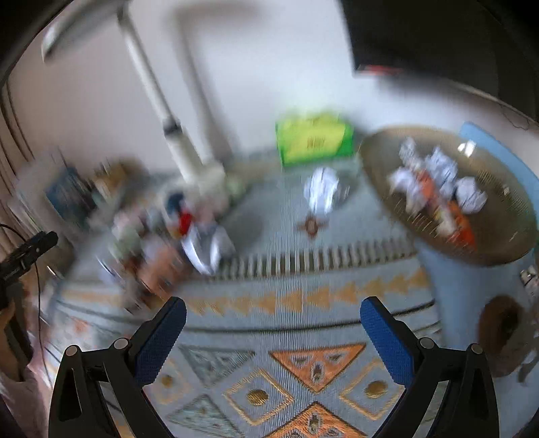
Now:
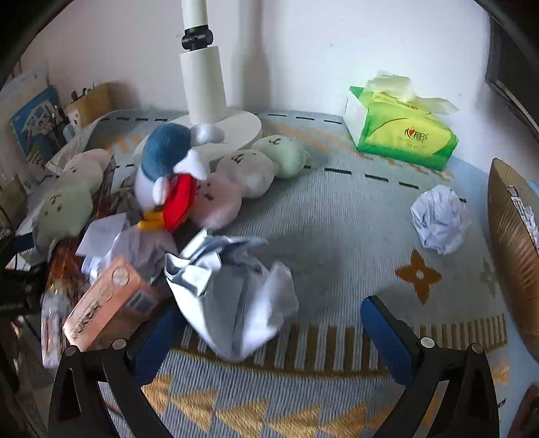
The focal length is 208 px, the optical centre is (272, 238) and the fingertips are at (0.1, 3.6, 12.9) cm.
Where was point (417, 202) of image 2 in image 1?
[308, 184]
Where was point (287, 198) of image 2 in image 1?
[238, 209]
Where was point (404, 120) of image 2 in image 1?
[304, 135]
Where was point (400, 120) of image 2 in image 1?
[302, 137]
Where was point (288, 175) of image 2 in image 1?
[237, 197]
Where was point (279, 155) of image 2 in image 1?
[230, 188]
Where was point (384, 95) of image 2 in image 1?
[291, 123]
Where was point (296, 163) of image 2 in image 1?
[239, 189]
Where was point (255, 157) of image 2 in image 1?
[219, 192]
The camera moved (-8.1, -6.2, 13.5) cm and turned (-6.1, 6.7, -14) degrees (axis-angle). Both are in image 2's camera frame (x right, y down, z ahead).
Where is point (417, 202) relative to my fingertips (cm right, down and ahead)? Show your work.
Same point in image 1: (308, 184)
Lens distortion: too large to triangulate
Depth ~ 13.5 cm
Right of the camera ~ 11.7 cm
Down from the camera ~ -2.9 cm
From the fingertips = (right, down, depth) - fingertips = (11.7, -2.9, 13.5) - (0.1, 3.6, 12.9) = (11.6, -6.5, 0.6) cm
If I closed now, would that point be between the fingertips? no
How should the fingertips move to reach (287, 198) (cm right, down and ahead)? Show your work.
Same point in image 1: (238, 209)
Lens distortion: small
Corrected for the turn = (238, 209) rotated by (6.1, -6.7, 14) degrees = (223, 174)
Shift in x = 223 - 287 = -64 px
Pixels from centre = 223 - 272 = -49 px
Depth = (focal length * move right - pixels from centre * move ahead) / shift = (208 * (-8.1) - (-49) * 13.5) / (-64) = (-1684.8 - (-661.5)) / (-64) = -1023.3 / (-64) = 16.0 cm
Right of the camera = (x - centre x) * depth / focal length = (287 - 272) * 16.0 / 208 = 1.2 cm
Down from the camera = (y - centre y) * depth / focal length = (198 - 238) * 16.0 / 208 = -3.1 cm
From the fingertips = (right, down, depth) - fingertips = (1.2, -3.1, 16.0) - (0.1, 3.6, 12.9) = (1.1, -6.7, 3.1) cm
If I closed now, would that point be between the fingertips? no
